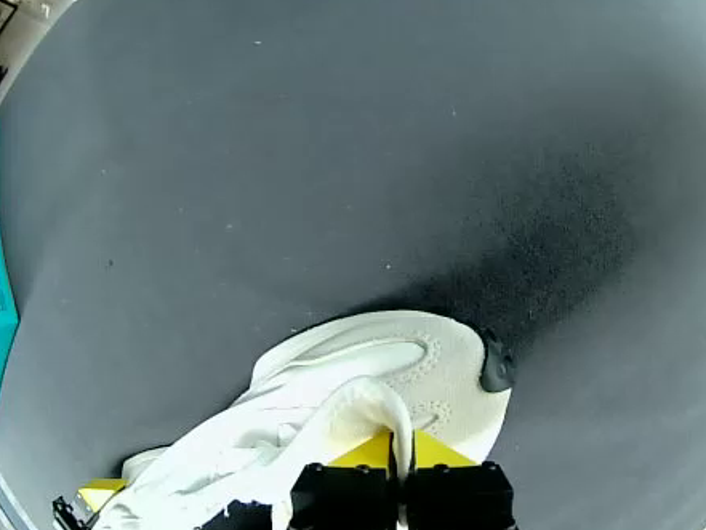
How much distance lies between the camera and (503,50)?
0.497 ft

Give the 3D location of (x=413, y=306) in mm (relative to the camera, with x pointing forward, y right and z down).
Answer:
(162, 30, 20)

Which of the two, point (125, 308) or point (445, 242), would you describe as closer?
point (445, 242)

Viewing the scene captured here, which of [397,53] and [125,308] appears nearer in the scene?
[397,53]

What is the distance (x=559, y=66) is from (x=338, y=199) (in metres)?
0.155

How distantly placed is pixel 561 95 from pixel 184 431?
0.307 meters

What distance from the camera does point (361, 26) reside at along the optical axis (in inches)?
6.27

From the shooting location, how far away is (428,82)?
0.157m

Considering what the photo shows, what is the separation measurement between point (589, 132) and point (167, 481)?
33.1cm

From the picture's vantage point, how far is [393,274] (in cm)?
16.2

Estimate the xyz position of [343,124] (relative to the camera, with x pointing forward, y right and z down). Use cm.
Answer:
(16.2, -0.7, -7.2)

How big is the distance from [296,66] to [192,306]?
0.471ft

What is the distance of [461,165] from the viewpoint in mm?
157

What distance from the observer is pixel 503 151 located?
0.154 m

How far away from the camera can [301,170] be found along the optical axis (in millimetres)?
165

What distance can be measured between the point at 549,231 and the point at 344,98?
5.01 inches

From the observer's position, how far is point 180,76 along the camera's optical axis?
0.171 meters

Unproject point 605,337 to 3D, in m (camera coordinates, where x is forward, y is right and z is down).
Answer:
(0.151, 0.145, 0.038)

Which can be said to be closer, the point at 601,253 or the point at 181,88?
the point at 601,253

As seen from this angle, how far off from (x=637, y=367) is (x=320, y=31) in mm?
282

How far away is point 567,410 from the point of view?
154 millimetres
